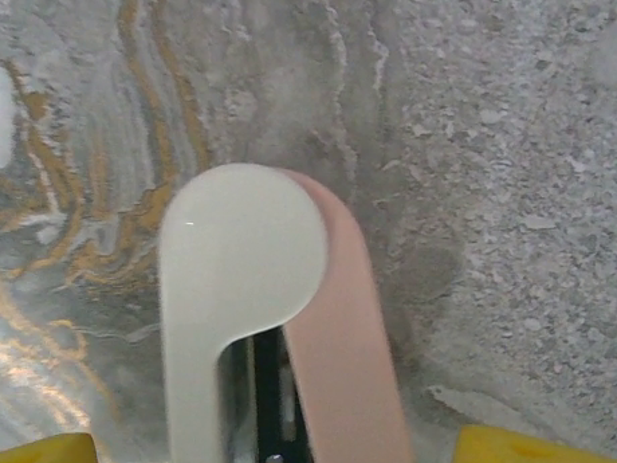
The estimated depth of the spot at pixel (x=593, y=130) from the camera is 0.106 metres.
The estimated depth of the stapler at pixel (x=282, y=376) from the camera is 0.092 metres.
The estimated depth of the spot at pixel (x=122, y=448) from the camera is 0.108 metres.
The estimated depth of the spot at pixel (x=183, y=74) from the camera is 0.103 metres.
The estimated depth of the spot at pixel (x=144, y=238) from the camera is 0.105 metres.
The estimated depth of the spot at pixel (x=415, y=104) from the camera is 0.105 metres.
